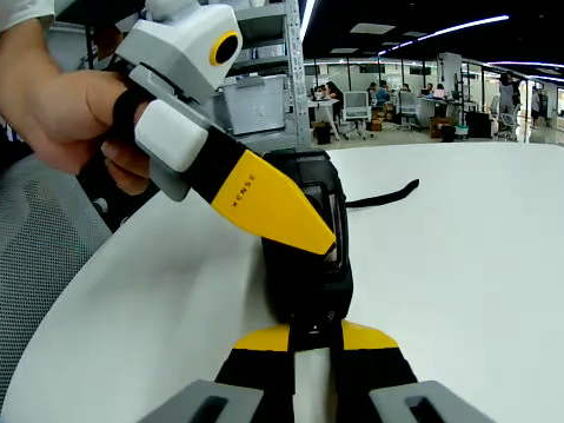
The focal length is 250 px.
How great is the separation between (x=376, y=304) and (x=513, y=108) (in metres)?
5.667

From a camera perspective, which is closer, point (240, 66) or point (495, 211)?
point (495, 211)

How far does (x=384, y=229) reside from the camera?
20.5 cm

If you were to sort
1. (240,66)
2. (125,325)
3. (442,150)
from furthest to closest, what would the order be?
1. (240,66)
2. (442,150)
3. (125,325)

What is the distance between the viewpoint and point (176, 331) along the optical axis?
0.445 ft

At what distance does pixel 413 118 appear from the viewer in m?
4.320

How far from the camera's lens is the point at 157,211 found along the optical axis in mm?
333

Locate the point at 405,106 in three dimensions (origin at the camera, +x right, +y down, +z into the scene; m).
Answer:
(2.471, -2.165, 4.312)

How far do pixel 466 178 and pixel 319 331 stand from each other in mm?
309

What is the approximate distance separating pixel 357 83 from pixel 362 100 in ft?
5.848

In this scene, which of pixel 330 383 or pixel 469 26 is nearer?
pixel 330 383

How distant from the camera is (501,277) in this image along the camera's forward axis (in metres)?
0.118

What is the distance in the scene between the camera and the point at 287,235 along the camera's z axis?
4.18 inches

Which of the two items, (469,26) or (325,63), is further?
(325,63)

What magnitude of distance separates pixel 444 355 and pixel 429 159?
369 millimetres

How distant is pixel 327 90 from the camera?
13.609 feet

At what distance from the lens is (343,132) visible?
4078 millimetres

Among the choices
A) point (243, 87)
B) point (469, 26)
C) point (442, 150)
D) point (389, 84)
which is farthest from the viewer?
point (389, 84)

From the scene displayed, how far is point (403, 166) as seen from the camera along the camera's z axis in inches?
13.72

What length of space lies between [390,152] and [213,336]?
431mm

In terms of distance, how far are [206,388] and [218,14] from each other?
17.8cm

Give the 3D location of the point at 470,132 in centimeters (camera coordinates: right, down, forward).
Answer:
(323.2, -139.1, 326.3)

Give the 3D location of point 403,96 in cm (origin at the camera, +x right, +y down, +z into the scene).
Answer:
(242.7, -239.8, 428.2)
